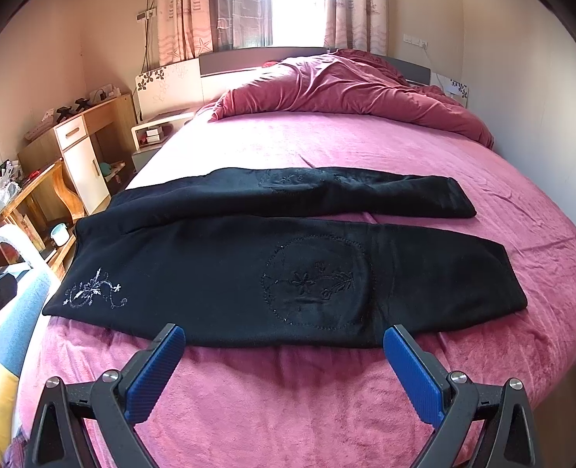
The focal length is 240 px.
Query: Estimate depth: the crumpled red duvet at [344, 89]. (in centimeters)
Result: 96.6 centimeters, roughly.
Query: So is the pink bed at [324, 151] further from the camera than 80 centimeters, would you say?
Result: no
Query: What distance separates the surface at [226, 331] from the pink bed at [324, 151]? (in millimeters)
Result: Close to 509 millimeters.
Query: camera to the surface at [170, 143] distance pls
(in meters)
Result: Approximately 0.789 meters.
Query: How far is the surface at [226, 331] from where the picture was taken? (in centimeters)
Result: It's roughly 22.8 centimeters from the lens.
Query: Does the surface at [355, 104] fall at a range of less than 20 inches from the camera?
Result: no
